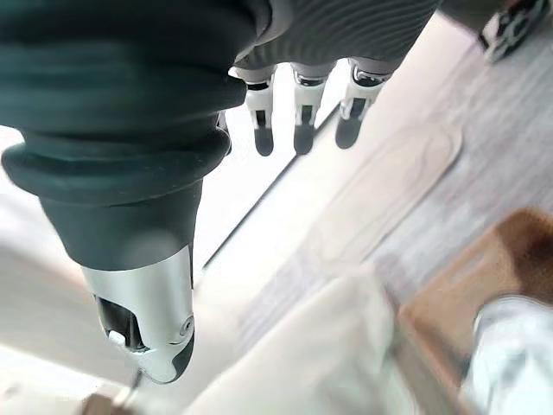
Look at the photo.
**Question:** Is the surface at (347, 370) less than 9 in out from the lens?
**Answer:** no

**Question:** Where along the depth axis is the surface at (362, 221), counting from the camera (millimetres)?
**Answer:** That's 1147 mm.

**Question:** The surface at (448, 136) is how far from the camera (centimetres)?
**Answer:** 104.8 cm or so.

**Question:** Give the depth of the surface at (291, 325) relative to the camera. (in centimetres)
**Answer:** Around 52.4 cm.

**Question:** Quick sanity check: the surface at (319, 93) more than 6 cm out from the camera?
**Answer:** yes

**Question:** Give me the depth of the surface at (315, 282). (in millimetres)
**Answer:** About 1157 mm from the camera.

